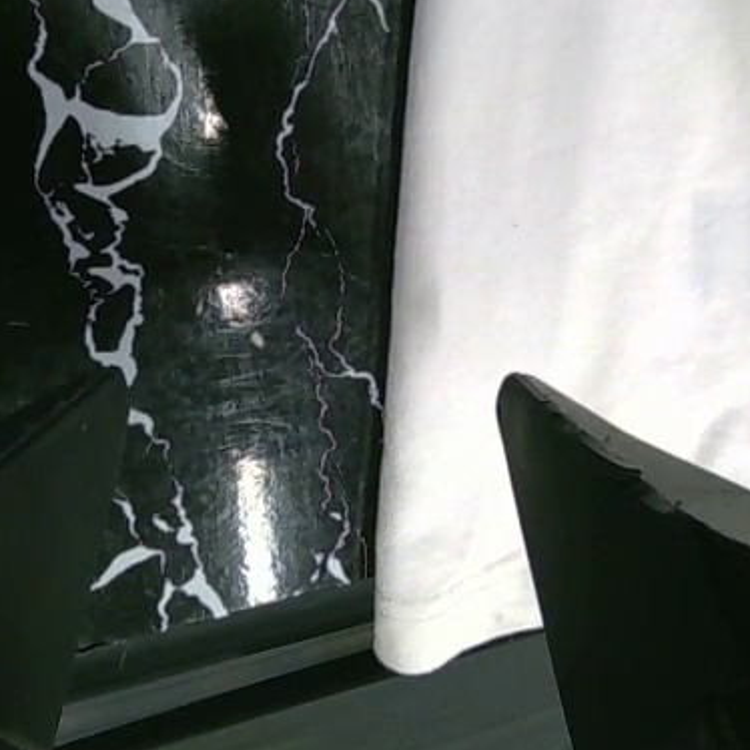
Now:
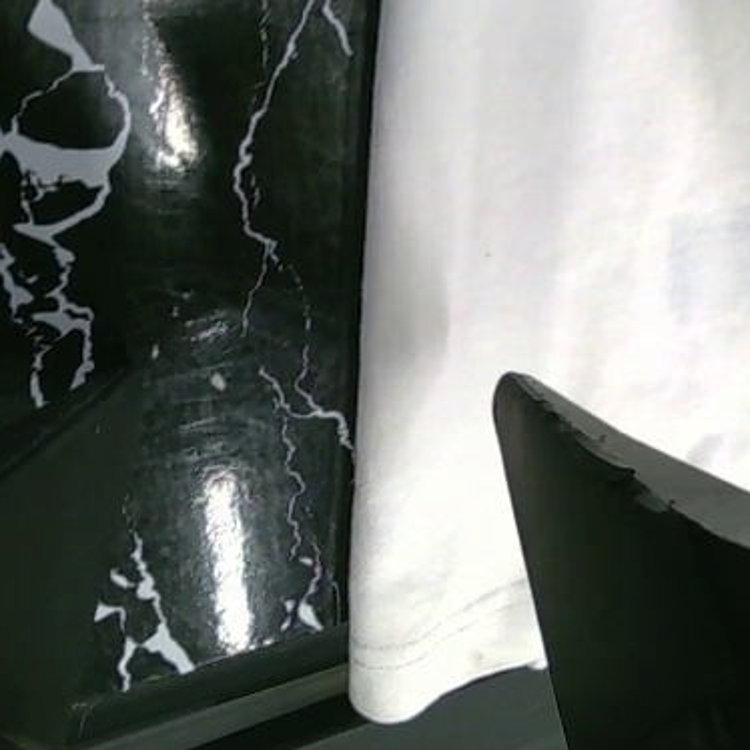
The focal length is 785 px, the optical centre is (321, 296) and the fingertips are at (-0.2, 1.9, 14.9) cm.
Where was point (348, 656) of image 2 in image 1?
[374, 608]
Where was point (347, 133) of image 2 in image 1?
[384, 106]
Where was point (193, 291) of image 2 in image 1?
[236, 252]
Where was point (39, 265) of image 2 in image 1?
[95, 223]
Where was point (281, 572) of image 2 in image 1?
[312, 525]
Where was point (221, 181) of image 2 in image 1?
[265, 148]
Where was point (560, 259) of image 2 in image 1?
[585, 232]
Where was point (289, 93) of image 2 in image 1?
[330, 67]
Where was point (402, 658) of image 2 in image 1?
[424, 612]
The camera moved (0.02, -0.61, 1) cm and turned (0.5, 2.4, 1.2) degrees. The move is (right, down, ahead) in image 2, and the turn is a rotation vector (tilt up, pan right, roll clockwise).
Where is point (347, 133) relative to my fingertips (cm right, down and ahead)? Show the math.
In image 1: (384, 106)
Lens distortion: small
Corrected for the turn = (384, 106) rotated by (-0.5, -2.4, -1.2) degrees = (347, 113)
Disparity in y = 113 - 133 = -20 px
Pixels from centre = 113 - 296 = -183 px
Depth = (focal length * move down - pixels from centre * move ahead) / disparity = (785 * (-0.61) - (-183) * 1) / (-20) = (-478.85 - (-183)) / (-20) = -295.85 / (-20) = 14.8 cm
Right of the camera = (x - centre x) * depth / focal length = (347 - 321) * 14.8 / 785 = 0.5 cm
Down from the camera = (y - centre y) * depth / focal length = (133 - 296) * 14.8 / 785 = -3.1 cm
From the fingertips = (right, down, depth) - fingertips = (0.5, -3.1, 14.8) - (-0.2, 1.9, 14.9) = (0.7, -5.0, -0.1) cm
Between the fingers? no
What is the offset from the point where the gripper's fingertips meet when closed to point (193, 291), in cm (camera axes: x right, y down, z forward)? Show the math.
In image 1: (236, 252)
Lens distortion: small
Corrected for the turn = (236, 252) rotated by (-0.5, -2.4, -1.2) degrees = (202, 261)
Disparity in y = 261 - 291 = -30 px
Pixels from centre = 261 - 296 = -35 px
Depth = (focal length * move down - pixels from centre * move ahead) / disparity = (785 * (-0.61) - (-35) * 1) / (-30) = (-478.85 - (-35)) / (-30) = -443.85 / (-30) = 14.8 cm
Right of the camera = (x - centre x) * depth / focal length = (193 - 321) * 14.8 / 785 = -2.4 cm
Down from the camera = (y - centre y) * depth / focal length = (291 - 296) * 14.8 / 785 = -0.1 cm
From the fingertips = (right, down, depth) - fingertips = (-2.4, -0.1, 14.8) - (-0.2, 1.9, 14.9) = (-2.2, -2.0, -0.1) cm
Between the fingers? maybe
